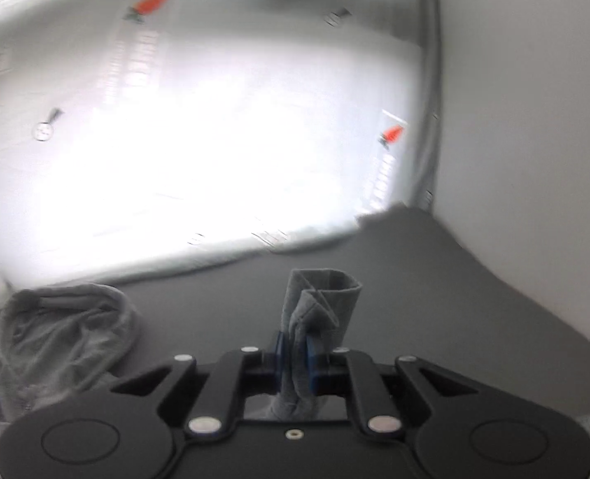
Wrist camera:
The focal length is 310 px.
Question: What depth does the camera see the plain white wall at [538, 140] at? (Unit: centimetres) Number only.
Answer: 35.5

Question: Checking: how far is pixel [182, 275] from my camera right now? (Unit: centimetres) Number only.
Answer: 53.1

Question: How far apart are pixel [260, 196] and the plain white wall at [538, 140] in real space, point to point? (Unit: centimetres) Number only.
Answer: 48.4

